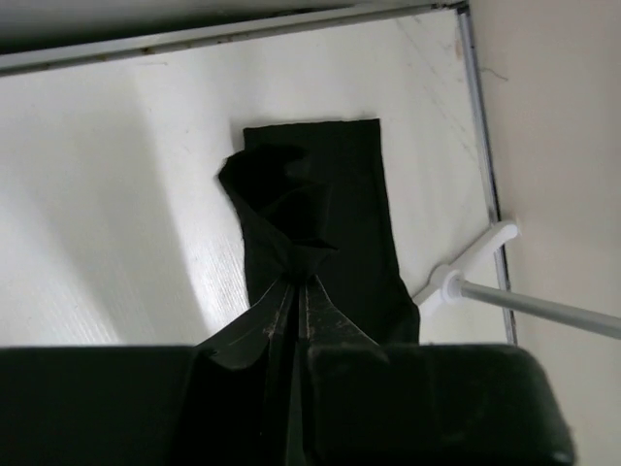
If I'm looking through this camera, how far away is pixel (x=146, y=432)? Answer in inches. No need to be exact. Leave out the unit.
1
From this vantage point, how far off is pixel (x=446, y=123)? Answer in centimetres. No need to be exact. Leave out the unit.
58
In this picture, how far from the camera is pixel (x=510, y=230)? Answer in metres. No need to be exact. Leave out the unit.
0.65
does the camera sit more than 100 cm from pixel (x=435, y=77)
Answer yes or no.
no
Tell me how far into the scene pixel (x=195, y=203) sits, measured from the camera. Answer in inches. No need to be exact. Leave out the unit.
15
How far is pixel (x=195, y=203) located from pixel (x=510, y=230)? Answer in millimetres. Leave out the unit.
534
